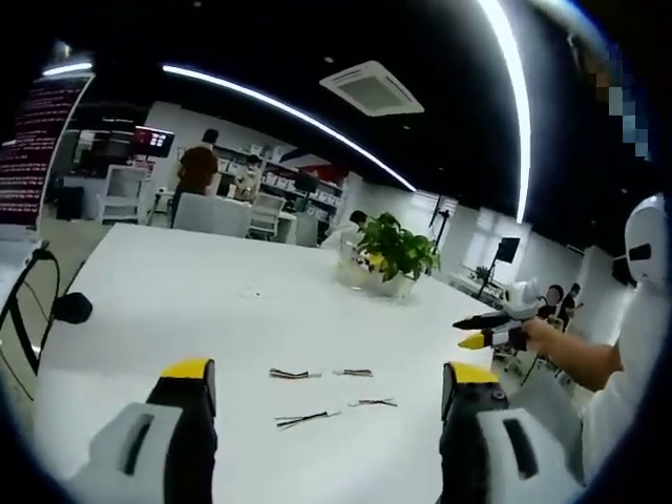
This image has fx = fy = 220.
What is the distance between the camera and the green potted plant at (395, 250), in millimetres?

857 millimetres from the camera.

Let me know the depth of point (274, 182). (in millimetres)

The depth is 5439 millimetres.

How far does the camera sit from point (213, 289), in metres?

Close to 0.500 metres.

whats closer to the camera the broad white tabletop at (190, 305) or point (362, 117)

The broad white tabletop at (190, 305) is in front.

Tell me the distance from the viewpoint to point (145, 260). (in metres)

It's about 0.470 metres away.

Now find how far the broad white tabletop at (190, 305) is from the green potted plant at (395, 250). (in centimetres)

Around 73.1 centimetres.

